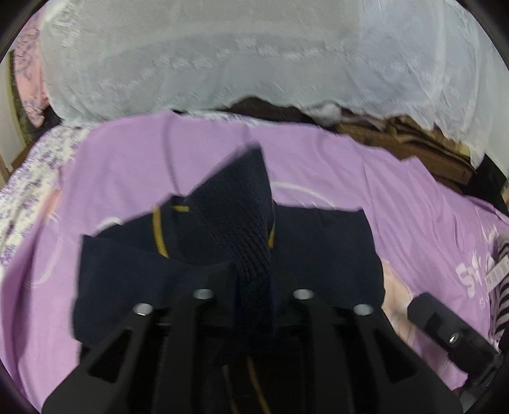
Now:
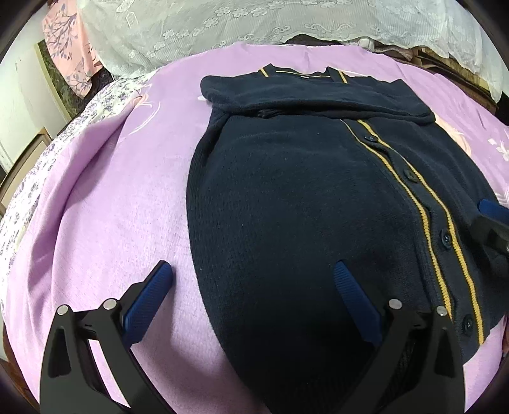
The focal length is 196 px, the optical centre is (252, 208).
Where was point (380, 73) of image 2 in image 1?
[334, 190]
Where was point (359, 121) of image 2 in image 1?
[245, 362]
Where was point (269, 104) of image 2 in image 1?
hidden
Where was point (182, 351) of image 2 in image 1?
out of view
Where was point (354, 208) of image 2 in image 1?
out of view
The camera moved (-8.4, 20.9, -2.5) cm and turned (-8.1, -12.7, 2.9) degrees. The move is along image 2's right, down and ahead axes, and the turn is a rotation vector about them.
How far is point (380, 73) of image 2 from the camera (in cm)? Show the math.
Same point in image 1: (334, 190)
Lens distortion: too large to triangulate
Depth by eye ≈ 27.4 cm
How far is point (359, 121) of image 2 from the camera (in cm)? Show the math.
Same point in image 1: (245, 362)
Lens distortion: too large to triangulate
Depth by eye ≈ 17.4 cm
